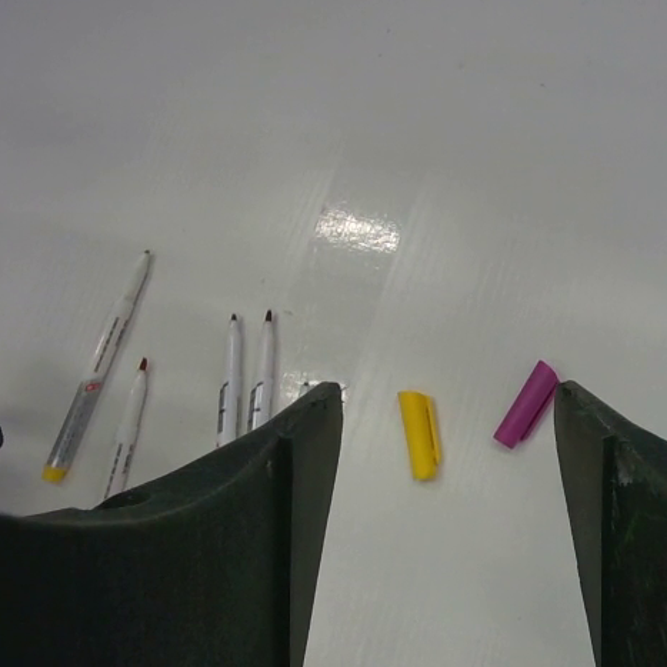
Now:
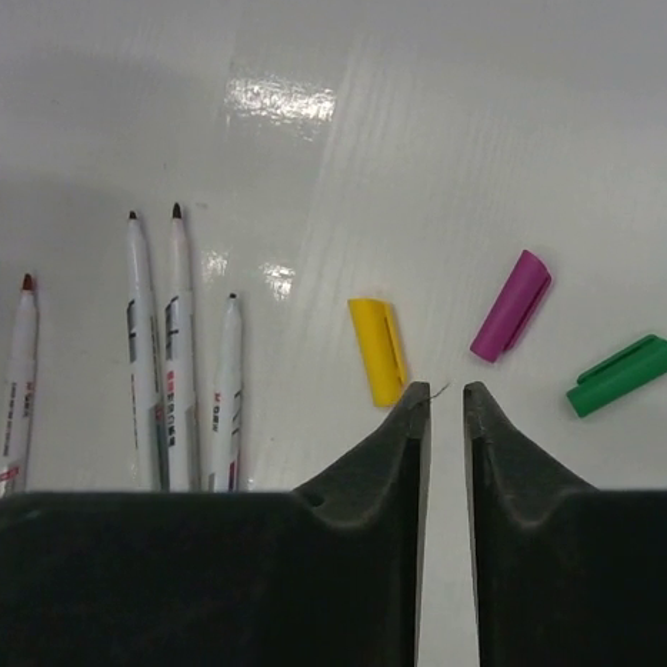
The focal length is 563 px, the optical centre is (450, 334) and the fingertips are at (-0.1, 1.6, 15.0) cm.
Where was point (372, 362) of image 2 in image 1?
[414, 443]
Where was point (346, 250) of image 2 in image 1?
[398, 354]
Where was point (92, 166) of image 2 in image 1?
[207, 279]
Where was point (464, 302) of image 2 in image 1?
[491, 399]
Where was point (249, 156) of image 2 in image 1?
[329, 278]
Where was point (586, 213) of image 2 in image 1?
[589, 335]
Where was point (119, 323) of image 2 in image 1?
[211, 401]
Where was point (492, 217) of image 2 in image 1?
[515, 334]
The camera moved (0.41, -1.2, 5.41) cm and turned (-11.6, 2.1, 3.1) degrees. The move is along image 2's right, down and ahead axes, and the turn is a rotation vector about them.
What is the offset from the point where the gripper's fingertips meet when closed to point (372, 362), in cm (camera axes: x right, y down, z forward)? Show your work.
In image 1: (414, 443)
Lens distortion: small
With the camera's turn undone = (414, 443) rotated by (11.6, -2.1, -3.1) degrees = (397, 330)
Parallax in y = 330 - 362 = -32 px
Pixels from centre = 330 - 334 = -4 px
Depth = (focal length * move down - pixels from centre * move ahead) / parallax = (563 * (-1.2) - (-4) * 5.41) / (-32) = (-675.6 - (-21.64)) / (-32) = -653.96 / (-32) = 20.4 cm
Right of the camera = (x - centre x) * depth / focal length = (372 - 450) * 20.4 / 563 = -2.8 cm
Down from the camera = (y - centre y) * depth / focal length = (362 - 334) * 20.4 / 563 = 1.0 cm
From the fingertips = (right, down, depth) - fingertips = (-2.8, 1.0, 20.4) - (-0.1, 1.6, 15.0) = (-2.7, -0.6, 5.4) cm
Is that point where the fingertips would close? no
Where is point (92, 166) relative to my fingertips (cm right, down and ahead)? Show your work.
In image 1: (207, 279)
Lens distortion: small
With the camera's turn undone = (207, 279) rotated by (11.6, -2.1, -3.1) degrees = (166, 173)
Parallax in x = 166 - 92 = 74 px
Pixels from centre = 166 - 450 = -284 px
Depth = (focal length * move right - pixels from centre * move ahead) / parallax = (563 * 0.41 - (-284) * 5.41) / 74 = (230.83 - (-1536.44)) / 74 = 1767.27 / 74 = 23.9 cm
Right of the camera ≈ -15.5 cm
Down from the camera ≈ -7.3 cm
From the fingertips = (right, down, depth) - fingertips = (-15.5, -7.3, 23.9) - (-0.1, 1.6, 15.0) = (-15.4, -8.9, 8.9) cm
Is that point where the fingertips would close? no
